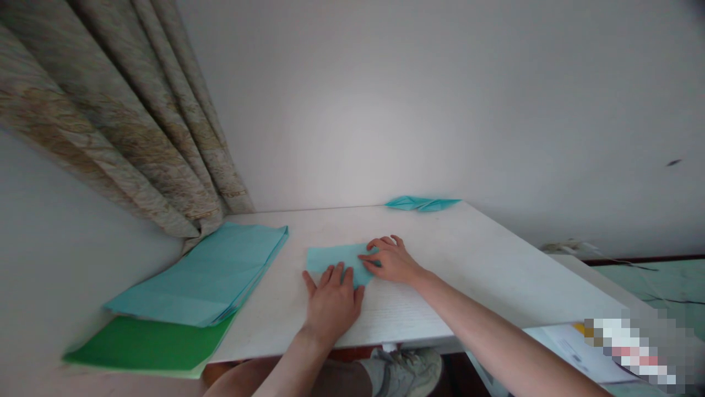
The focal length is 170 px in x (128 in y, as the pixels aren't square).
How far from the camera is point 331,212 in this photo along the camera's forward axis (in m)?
0.614

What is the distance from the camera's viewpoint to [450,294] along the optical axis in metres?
0.283

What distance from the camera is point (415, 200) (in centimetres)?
63.3

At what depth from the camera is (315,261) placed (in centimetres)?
40.8

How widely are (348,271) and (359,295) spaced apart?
63mm

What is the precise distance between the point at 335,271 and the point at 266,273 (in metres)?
0.161

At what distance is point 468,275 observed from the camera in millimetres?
360

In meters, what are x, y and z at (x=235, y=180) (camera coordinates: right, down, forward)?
(-0.335, -0.050, 0.509)

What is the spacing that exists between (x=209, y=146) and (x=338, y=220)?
432 mm

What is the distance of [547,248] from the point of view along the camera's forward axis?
3.322 feet

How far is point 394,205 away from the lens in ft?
2.085

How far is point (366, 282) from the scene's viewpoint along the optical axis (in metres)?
0.360

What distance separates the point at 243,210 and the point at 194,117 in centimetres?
38.5

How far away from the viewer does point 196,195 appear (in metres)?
0.389

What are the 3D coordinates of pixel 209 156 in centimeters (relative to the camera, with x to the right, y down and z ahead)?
(-34.5, -12.1, 42.5)

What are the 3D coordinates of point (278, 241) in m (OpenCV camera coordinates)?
(-0.188, 0.176, 0.467)
